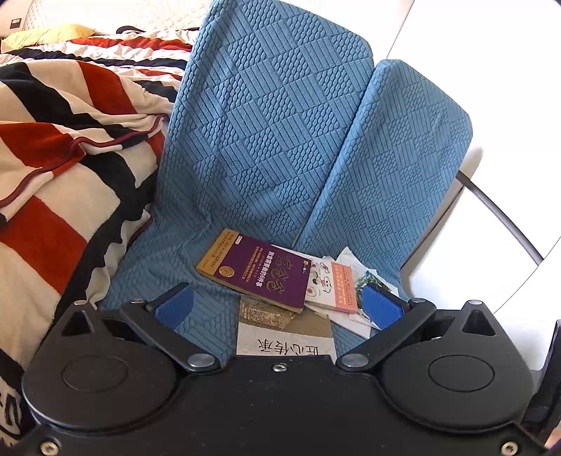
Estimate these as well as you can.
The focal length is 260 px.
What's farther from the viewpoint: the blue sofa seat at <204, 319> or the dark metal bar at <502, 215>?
The dark metal bar.

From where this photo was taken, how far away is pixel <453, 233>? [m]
0.717 metres.

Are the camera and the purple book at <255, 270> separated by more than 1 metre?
No.

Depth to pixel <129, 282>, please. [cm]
41.3 centimetres.

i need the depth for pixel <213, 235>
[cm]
59.2 centimetres.

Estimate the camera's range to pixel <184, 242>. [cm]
54.1 centimetres.

